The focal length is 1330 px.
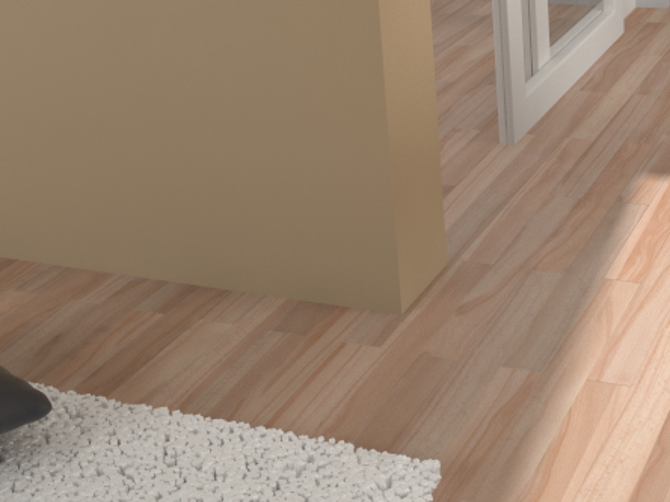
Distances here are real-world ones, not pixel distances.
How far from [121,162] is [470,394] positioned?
100 centimetres

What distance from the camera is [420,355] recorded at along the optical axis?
2.72m

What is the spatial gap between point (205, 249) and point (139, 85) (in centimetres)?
40

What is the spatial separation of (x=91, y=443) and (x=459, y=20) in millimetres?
2950

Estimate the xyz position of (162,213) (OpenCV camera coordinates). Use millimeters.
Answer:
(-387, -88, 3066)

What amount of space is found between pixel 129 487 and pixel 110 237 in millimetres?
919

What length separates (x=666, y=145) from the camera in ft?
11.9

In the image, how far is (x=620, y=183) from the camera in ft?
11.2

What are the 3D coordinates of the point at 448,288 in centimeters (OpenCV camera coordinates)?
(25, 8, 297)

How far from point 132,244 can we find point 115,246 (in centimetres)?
5

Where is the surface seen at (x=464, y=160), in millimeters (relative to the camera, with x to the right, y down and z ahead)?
(352, -243, 3659)

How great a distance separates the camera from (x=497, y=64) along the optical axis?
12.0 ft

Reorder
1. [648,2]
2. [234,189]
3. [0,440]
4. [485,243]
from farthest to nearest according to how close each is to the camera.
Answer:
[648,2] → [485,243] → [234,189] → [0,440]

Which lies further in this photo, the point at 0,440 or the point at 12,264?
the point at 12,264

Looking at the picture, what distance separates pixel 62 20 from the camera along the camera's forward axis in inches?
117

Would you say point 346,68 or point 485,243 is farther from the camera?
point 485,243

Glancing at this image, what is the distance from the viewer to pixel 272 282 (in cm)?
300

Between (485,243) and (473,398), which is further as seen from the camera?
(485,243)

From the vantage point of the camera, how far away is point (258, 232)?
296 cm

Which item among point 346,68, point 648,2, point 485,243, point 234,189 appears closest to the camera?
point 346,68

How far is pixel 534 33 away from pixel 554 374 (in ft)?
5.02

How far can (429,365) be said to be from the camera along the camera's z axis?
2.68 metres

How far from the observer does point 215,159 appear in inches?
116
